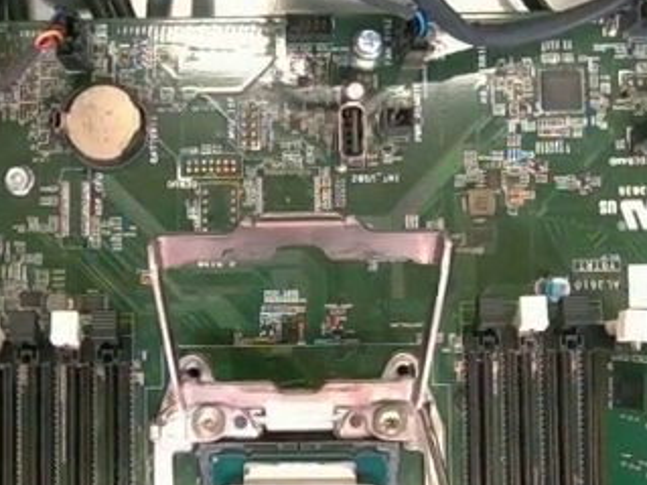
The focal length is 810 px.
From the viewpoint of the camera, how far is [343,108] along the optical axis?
0.674 feet

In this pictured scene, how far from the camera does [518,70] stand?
0.728 feet

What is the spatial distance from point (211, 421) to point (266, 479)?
2.0 centimetres

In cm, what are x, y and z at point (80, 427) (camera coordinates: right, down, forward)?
(-6.3, 4.8, 20.4)

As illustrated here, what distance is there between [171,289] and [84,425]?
0.138 feet

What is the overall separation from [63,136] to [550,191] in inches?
5.10

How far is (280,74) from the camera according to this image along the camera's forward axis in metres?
0.22

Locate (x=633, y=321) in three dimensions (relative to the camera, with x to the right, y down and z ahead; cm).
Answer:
(7.3, 1.9, 19.5)

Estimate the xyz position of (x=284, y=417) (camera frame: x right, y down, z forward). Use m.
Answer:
(-0.010, 0.045, 0.204)

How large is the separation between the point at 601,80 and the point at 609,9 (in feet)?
0.06

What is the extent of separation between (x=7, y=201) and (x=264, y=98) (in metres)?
0.07

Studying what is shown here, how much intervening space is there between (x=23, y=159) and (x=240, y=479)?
0.10 metres

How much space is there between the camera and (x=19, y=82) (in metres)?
0.21

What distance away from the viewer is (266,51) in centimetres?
21.9

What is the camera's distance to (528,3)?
23.0cm

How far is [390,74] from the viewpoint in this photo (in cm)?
22.0

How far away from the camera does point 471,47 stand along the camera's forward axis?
222 millimetres

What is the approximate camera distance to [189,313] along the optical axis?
0.21 metres
